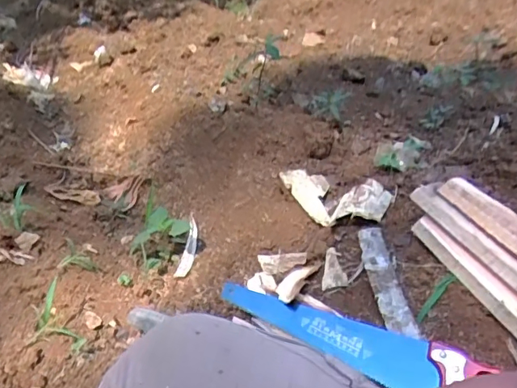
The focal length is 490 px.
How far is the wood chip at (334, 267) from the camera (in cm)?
83.7
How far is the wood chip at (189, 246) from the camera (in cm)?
102.7
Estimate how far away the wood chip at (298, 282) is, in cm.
83.2
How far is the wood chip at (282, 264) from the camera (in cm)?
90.5
